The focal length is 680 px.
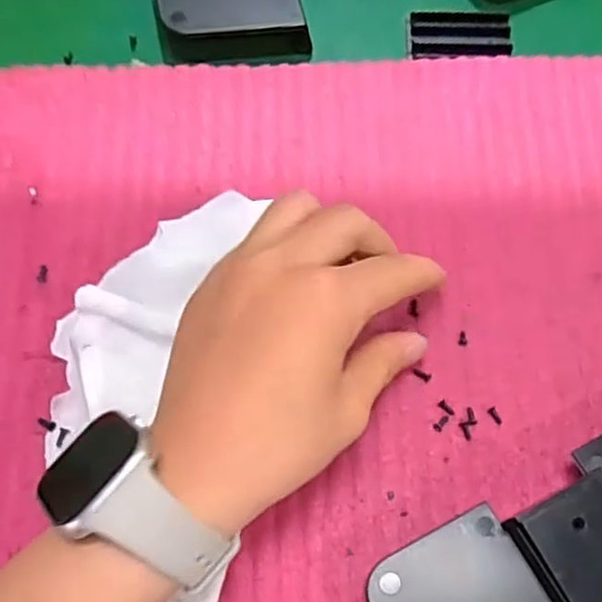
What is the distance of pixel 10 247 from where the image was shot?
327 mm

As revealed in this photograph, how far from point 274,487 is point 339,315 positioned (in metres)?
0.060

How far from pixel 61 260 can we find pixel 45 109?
87 mm

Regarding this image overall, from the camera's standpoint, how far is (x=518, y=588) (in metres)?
0.228

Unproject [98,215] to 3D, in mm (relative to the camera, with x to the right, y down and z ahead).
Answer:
(-92, -35, 337)

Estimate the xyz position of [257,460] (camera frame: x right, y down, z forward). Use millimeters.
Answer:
(-14, 52, 214)

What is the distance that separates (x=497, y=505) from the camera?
261mm

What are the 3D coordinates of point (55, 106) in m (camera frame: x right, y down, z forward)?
(-0.118, -0.089, 0.370)

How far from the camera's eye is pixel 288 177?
0.346m

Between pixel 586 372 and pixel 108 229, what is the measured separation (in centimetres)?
22.5

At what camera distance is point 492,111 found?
36.2cm

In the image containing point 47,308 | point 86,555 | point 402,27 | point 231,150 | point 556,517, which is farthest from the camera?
point 402,27

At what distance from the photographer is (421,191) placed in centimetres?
34.3

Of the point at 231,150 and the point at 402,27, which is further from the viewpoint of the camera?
the point at 402,27

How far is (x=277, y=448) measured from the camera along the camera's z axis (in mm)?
215

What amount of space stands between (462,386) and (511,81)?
6.73 inches

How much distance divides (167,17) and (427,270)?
197 millimetres

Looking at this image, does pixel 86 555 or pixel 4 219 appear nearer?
pixel 86 555

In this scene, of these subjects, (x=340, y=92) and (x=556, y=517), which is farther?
(x=340, y=92)

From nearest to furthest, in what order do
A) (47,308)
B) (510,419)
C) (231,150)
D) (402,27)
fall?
(510,419) < (47,308) < (231,150) < (402,27)

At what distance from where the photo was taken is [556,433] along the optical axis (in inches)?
10.84

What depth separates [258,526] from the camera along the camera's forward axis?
0.262m

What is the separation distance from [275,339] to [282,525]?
0.086 meters
